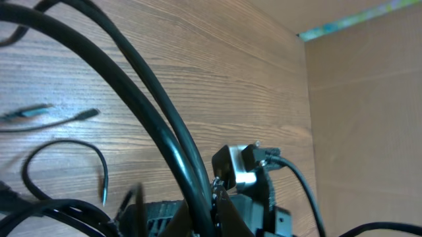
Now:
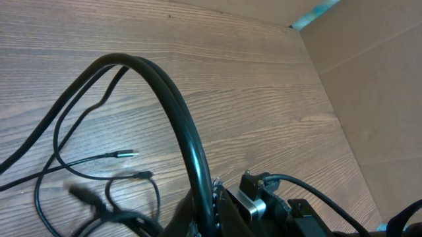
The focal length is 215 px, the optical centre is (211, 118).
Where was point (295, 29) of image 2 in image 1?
[301, 39]
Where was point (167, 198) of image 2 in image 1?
[130, 165]
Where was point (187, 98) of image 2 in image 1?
[180, 70]
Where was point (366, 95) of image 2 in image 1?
[345, 122]
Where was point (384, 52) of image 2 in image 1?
[373, 88]
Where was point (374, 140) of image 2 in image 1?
[338, 165]
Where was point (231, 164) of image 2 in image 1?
[204, 149]
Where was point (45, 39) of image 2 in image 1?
out of view
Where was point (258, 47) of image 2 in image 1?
[263, 43]
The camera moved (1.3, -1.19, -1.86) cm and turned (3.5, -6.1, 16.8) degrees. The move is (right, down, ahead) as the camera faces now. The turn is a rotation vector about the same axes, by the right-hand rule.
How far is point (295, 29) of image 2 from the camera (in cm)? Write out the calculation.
Same point in image 1: (301, 39)
Lens distortion: small
Without the rotation = (301, 39) rotated by (-3.5, 6.1, -16.8) degrees = (300, 24)
Parallax in x = 300 − 295 = 5 px, too small to triangulate
Depth ≈ 90.7 cm
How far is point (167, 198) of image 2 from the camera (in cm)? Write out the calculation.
Same point in image 1: (130, 165)
Lens distortion: small
Without the rotation = (130, 165) rotated by (-3.5, 6.1, -16.8) degrees = (172, 195)
Parallax in x = 172 − 167 = 5 px, too small to triangulate
Depth ≈ 37.5 cm
